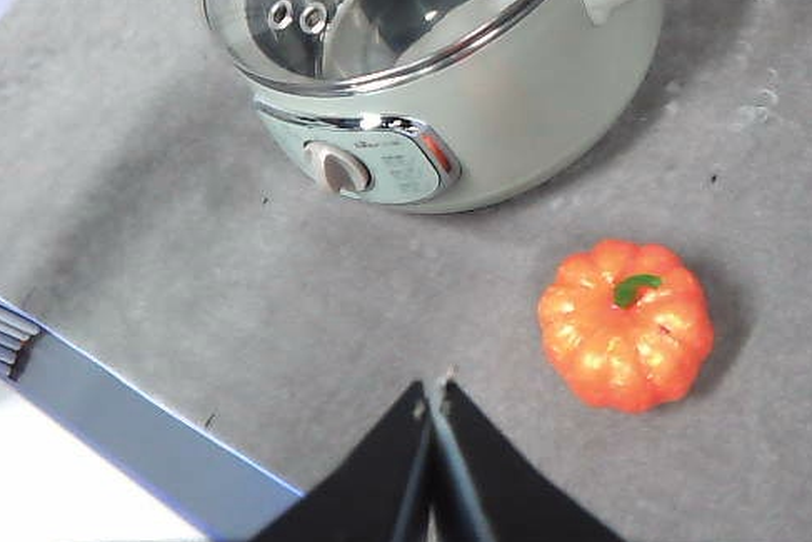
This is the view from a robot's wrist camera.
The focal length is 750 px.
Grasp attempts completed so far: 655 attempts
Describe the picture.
A robot gripper points at a grey surface holding a pale green electric pot with a glass lid and a small orange pumpkin.

Let me know the depth of the pumpkin at (626,326). No need to be exact.
34 cm

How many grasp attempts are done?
655 attempts

Width of the pumpkin at (626,326) please. No need to be exact.
8 cm

distance the pumpkin at (626,326) and the lidded pot at (456,107)
No need to be exact.
13 cm

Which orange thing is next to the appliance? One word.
Pumpkin

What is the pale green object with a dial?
An electric cooking pot

